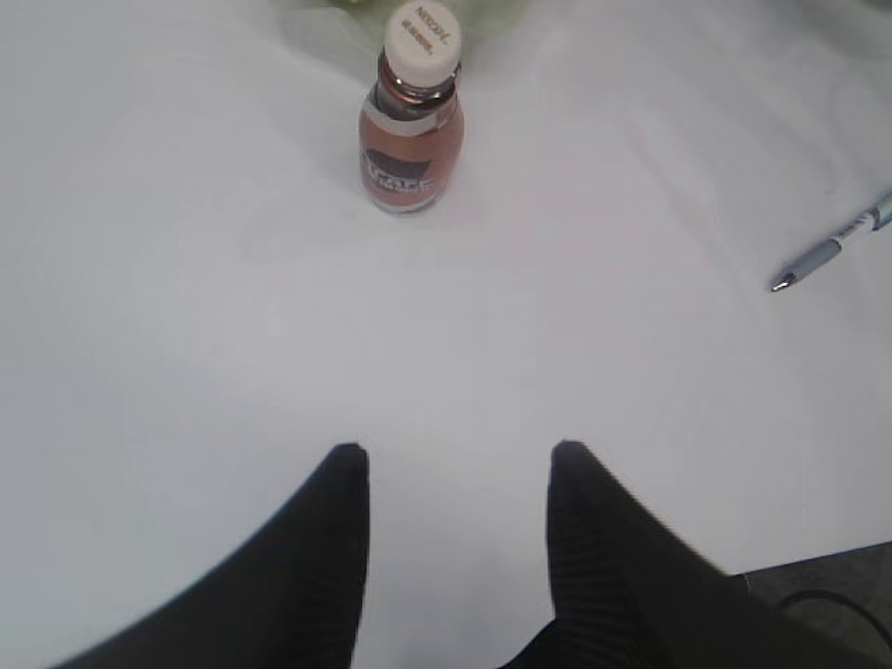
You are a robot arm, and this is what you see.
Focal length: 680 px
TCP correction for the coffee located at column 413, row 119 (m; use signs: + is right and down) = [-0.020, -0.042]
gripper advance to level with the coffee located at column 413, row 119 (m) = 0.235
